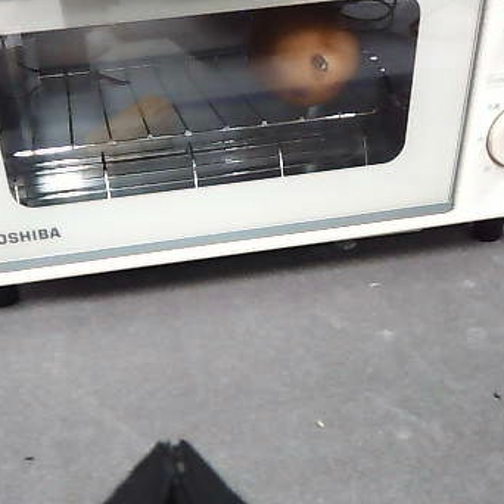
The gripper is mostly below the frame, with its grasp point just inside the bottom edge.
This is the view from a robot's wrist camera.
Relative to the jaws and in their own frame, the potato is 3 inches to the right, 3 inches up and 11 inches forward.
The oven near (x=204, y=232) lies to the gripper's right.
